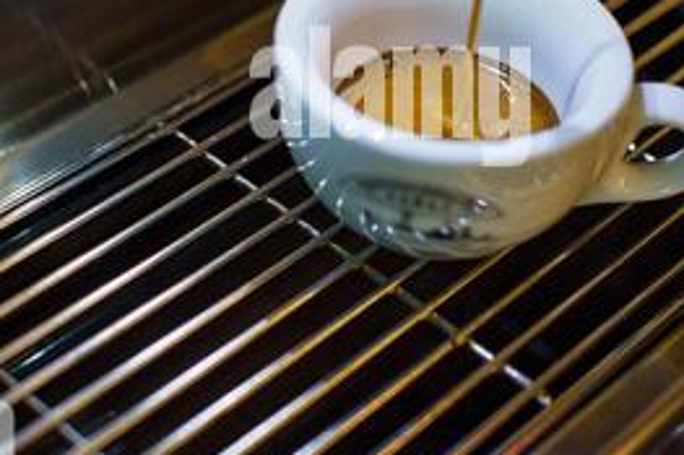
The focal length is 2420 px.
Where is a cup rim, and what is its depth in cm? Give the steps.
Pixel: (427, 144)
Opposite edges: (274, 37), (622, 110)
Size in pixels = sqrt((622 - 274)^2 + (110 - 37)^2) = 356 px
Physical size: about 6.2 cm
Distance from the camera = focal length * physical size / size in pixels = 2420 * 6.2 / 356 = 42.1 cm
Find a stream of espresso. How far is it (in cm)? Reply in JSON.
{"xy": [459, 68], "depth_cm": 45.9}
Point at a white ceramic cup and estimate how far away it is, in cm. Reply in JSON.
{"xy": [472, 172], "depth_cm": 41.9}
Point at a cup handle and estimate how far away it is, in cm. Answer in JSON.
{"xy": [667, 167], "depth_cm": 45.7}
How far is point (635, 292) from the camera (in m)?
0.45
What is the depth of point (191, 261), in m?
0.45
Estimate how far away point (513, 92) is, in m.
0.46
